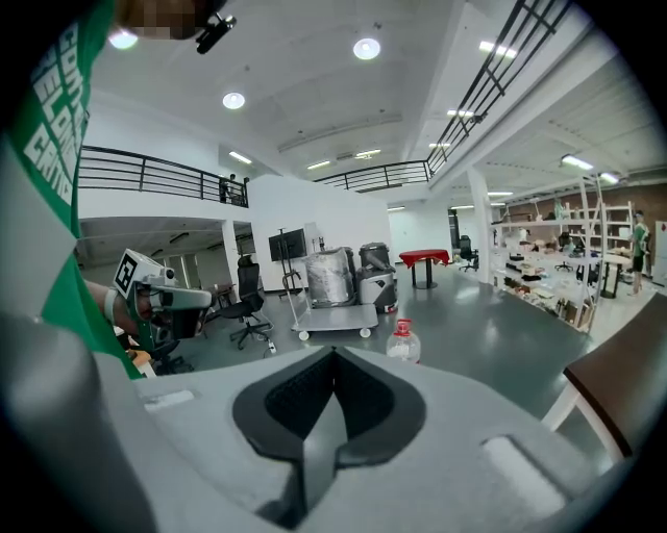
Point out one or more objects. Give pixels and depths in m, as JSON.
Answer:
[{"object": "wheeled cart", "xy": [334, 319], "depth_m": 2.004}, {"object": "office chair", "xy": [249, 302], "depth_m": 1.954}]

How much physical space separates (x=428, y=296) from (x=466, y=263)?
4.291 metres

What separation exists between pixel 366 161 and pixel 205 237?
8136 mm

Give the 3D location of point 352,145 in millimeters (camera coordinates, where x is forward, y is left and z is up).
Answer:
(6432, -1002, 6014)

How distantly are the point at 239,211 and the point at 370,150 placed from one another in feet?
22.046

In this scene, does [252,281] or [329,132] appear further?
[329,132]

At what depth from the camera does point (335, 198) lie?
3761 millimetres

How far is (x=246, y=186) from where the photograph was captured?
4.420 m

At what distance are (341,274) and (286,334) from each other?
1.219 metres

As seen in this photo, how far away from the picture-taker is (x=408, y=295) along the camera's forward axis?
282.8 centimetres

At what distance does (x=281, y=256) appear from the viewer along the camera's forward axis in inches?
155.84

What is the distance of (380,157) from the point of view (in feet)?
22.253

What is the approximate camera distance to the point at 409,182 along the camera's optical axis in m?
4.711

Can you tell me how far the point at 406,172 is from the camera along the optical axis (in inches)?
186.76

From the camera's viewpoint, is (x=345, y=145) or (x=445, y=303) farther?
(x=345, y=145)

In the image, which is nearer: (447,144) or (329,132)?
(447,144)

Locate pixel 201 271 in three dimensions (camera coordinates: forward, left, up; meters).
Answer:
(7.409, 7.344, -0.100)

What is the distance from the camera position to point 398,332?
100.3cm
